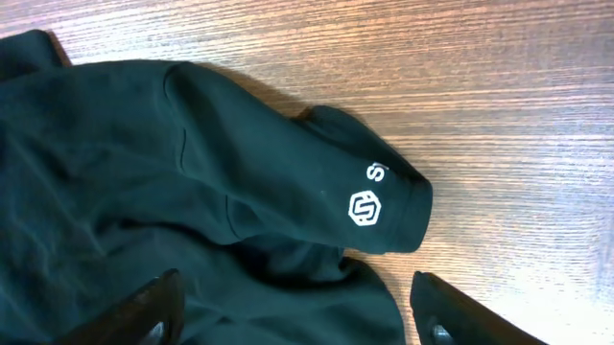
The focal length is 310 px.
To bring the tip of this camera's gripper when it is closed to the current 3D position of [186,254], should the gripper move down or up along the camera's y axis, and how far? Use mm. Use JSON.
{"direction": "down", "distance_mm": 22}

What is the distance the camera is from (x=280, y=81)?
196 mm

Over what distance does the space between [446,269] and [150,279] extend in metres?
0.210

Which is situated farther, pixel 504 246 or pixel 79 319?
pixel 79 319

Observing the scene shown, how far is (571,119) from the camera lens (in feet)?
0.555

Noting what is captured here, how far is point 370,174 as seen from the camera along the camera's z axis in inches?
6.48

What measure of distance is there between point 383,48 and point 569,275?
175mm

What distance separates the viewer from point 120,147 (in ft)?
0.706

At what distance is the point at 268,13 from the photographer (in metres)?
0.190

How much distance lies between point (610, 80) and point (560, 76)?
2.3cm

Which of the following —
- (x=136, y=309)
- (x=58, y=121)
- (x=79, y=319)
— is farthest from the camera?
(x=79, y=319)

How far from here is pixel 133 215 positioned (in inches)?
8.86

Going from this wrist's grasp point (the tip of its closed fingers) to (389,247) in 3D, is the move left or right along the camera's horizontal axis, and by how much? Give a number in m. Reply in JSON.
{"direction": "right", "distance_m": 0.047}

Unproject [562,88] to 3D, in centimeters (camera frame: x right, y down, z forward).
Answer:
(14.1, -4.5, 16.7)

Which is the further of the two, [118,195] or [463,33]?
[118,195]

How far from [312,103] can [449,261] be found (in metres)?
0.132

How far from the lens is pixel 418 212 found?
6.58 inches

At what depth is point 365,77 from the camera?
186mm

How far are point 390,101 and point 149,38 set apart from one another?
0.539 feet

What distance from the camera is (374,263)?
8.12 inches

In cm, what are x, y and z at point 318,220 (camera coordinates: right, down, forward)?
(0.8, 2.8, 17.4)

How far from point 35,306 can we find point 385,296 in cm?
28.3

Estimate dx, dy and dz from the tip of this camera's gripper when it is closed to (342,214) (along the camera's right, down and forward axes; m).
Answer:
(0.021, -0.012, 0.075)

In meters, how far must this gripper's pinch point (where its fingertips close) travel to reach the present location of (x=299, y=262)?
0.104

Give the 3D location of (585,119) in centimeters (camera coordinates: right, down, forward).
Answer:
(15.4, -2.9, 16.8)

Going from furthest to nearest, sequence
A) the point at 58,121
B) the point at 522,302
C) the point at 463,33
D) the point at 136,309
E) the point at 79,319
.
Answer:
the point at 79,319, the point at 58,121, the point at 522,302, the point at 463,33, the point at 136,309
